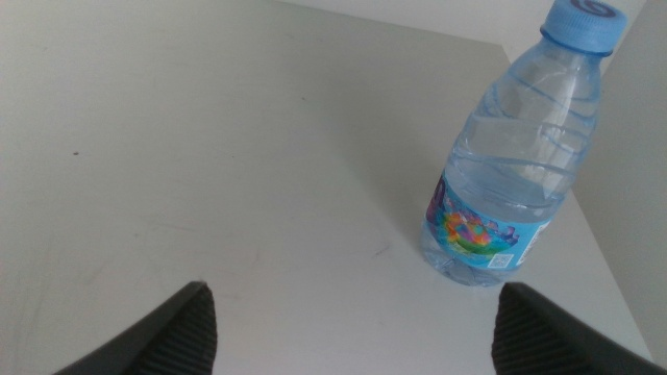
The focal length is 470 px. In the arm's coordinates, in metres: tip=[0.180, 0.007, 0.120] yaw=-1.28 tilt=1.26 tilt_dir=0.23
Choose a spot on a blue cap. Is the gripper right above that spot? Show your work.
Blue cap: at (585, 24)
Spot straight below the gripper: below the picture
Gap right in the picture: about 0.091 m
Gap up in the picture: about 0.122 m
Picture right, in the arm's axes = (cos(yaw), sin(yaw)) = (cos(-1.28), sin(-1.28)) = (0.287, -0.958)
Picture up, in the arm's axes = (-sin(yaw), cos(yaw)) = (0.958, 0.287)
Move = gap right * picture right + gap up * picture up = 0.091 * (0.287, -0.958) + 0.122 * (0.958, 0.287) = (0.143, -0.052) m
Target = tip + move = (0.180, 0.007) + (0.143, -0.052) = (0.323, -0.045) m
Length of the move = sqrt(0.143^2 + (-0.052)^2) = 0.152 m
Lined up (within 0.02 m)? 0.152 >= 0.02, so no
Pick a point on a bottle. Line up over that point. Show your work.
Bottle: at (522, 144)
Spot straight below the gripper: below the picture
Gap right in the picture: about 0.087 m
Gap up in the picture: about 0.118 m
Picture right, in the arm's axes = (cos(yaw), sin(yaw)) = (cos(-1.28), sin(-1.28)) = (0.287, -0.958)
Picture up, in the arm's axes = (-sin(yaw), cos(yaw)) = (0.958, 0.287)
Move = gap right * picture right + gap up * picture up = 0.087 * (0.287, -0.958) + 0.118 * (0.958, 0.287) = (0.138, -0.049) m
Target = tip + move = (0.180, 0.007) + (0.138, -0.049) = (0.318, -0.042) m
Length of the move = sqrt(0.138^2 + (-0.049)^2) = 0.146 m
Lined up before moving (within 0.02 m)? 0.146 >= 0.02, so no
